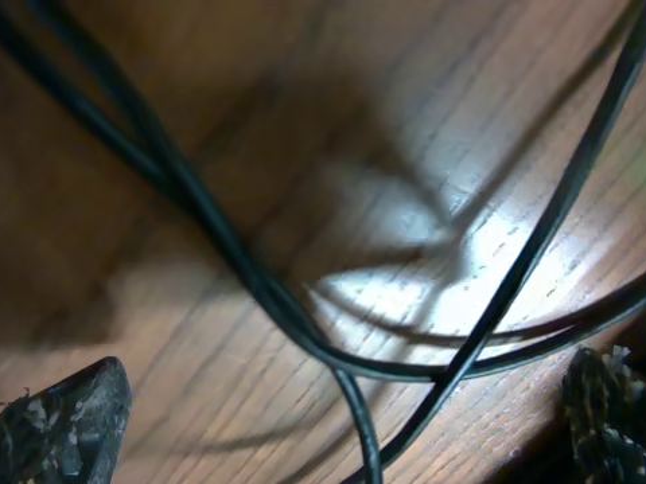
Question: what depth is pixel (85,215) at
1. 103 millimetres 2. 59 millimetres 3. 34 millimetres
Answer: 1

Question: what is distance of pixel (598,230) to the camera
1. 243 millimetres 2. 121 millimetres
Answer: 2

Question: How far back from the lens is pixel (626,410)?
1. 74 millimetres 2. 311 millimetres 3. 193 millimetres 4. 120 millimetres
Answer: 1

